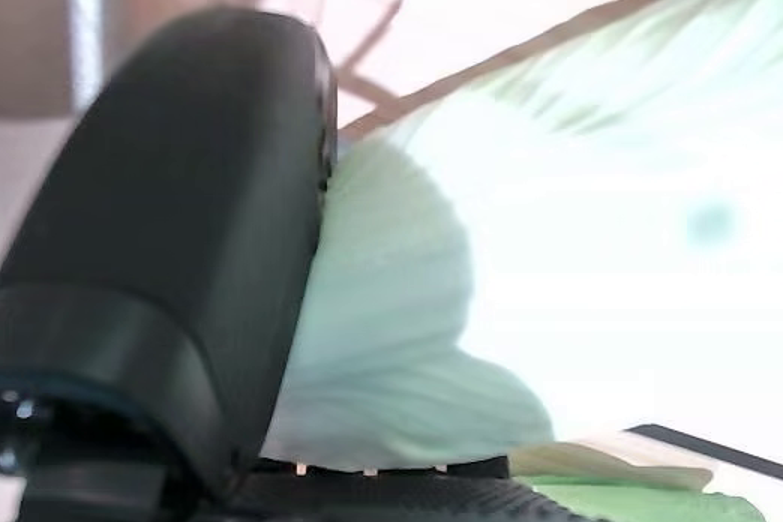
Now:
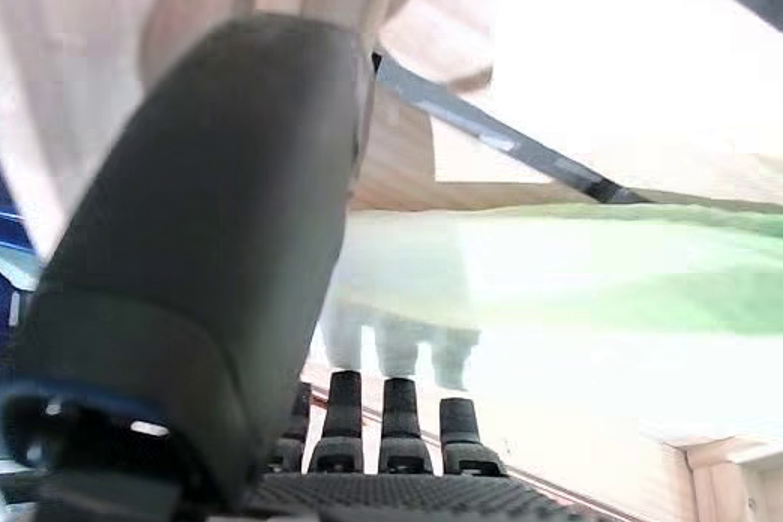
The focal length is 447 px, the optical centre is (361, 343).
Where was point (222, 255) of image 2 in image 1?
on the gripper
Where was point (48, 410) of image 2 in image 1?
on the gripper
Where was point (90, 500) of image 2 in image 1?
on the gripper
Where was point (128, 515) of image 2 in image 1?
on the gripper
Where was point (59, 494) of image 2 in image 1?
on the gripper
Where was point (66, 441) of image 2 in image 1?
on the gripper
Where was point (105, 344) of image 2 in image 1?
on the gripper
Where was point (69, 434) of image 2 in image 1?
on the gripper
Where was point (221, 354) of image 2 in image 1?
on the gripper
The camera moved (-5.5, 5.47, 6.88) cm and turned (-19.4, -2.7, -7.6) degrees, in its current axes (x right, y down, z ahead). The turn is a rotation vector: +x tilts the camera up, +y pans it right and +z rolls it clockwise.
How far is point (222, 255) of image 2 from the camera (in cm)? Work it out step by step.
In image 1: it moves with the camera, so can't triangulate
Estimated depth ≈ 5.7 cm
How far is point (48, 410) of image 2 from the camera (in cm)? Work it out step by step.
In image 1: it moves with the camera, so can't triangulate
Estimated depth ≈ 5.1 cm
